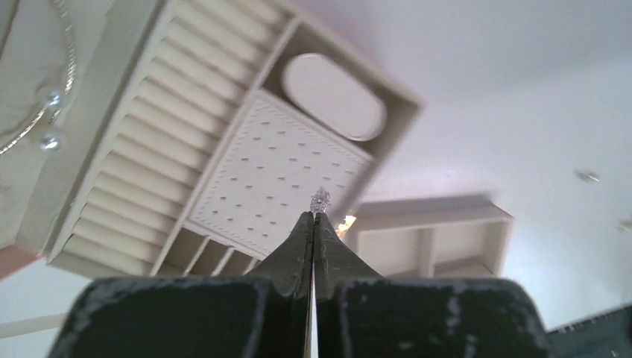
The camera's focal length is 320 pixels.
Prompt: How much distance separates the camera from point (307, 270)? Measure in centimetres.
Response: About 8 cm from the camera.

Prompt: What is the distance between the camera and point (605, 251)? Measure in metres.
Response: It's about 0.42 m away.

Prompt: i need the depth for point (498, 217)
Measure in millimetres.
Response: It's 333 mm away.

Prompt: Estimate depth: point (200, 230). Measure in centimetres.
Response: Around 23 cm.

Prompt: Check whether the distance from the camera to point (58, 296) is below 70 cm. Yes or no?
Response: yes

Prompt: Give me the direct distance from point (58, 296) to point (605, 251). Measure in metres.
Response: They're about 0.64 m apart.

